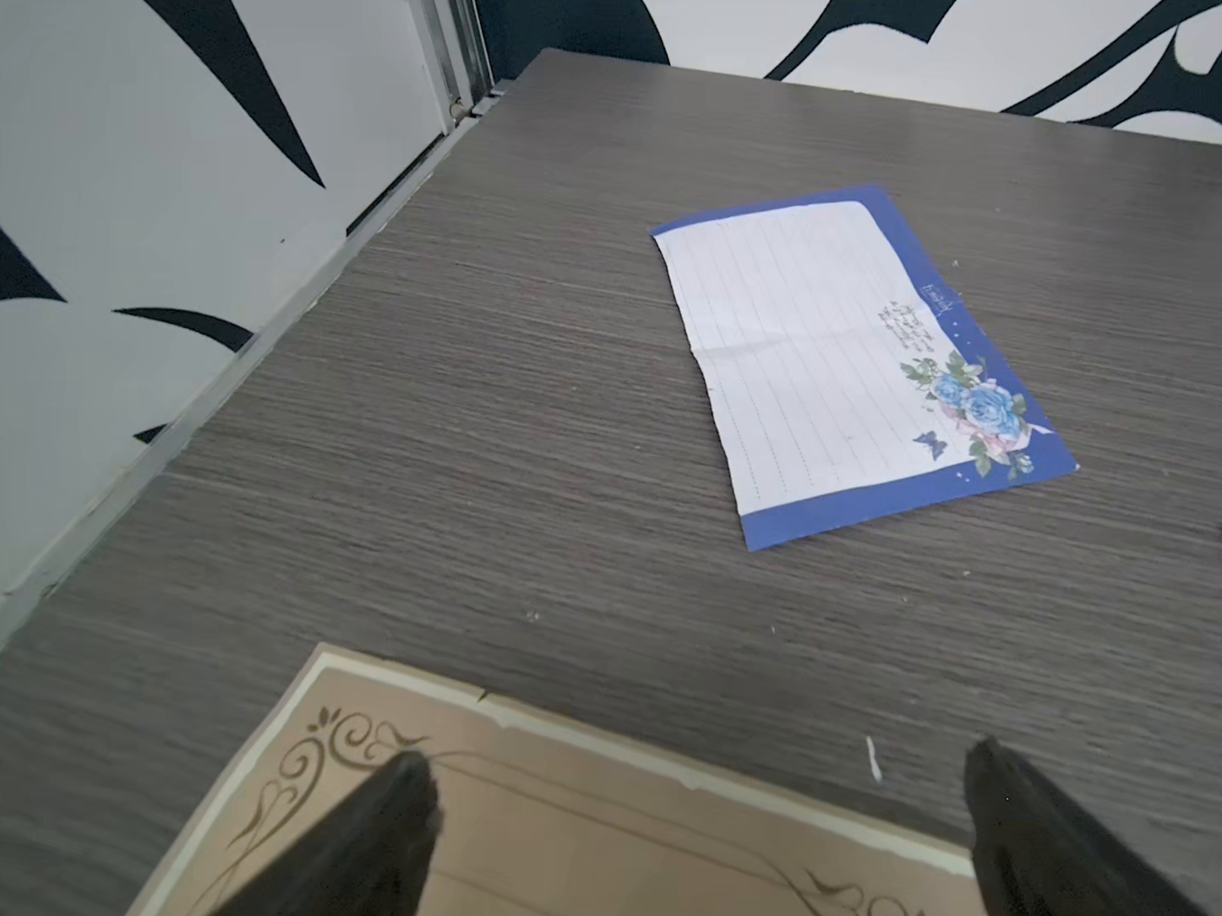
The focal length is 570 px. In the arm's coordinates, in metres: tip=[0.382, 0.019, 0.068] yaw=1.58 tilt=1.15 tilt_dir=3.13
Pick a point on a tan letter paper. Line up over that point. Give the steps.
Tan letter paper: at (613, 881)
Spot straight below the gripper: (687, 827)
Gap right in the picture ≈ -0.016 m
Gap up in the picture ≈ -0.010 m
Picture right, in the arm's axes = (cos(yaw), sin(yaw)) = (cos(1.58), sin(1.58)) = (-0.009, 1.000)
Picture up, in the arm's axes = (-sin(yaw), cos(yaw)) = (-1.000, -0.009)
Move = gap right × picture right + gap up × picture up = -0.016 × (-0.009, 1.000) + (-0.010) × (-1.000, -0.009) = (0.010, -0.016) m
Goal = tip + move = (0.382, 0.019) + (0.010, -0.016) = (0.392, 0.003) m
Length of the move = √(0.010² + (-0.016)²) = 0.019 m
Lined up already (within 0.02 m)? 0.019 < 0.02, so yes
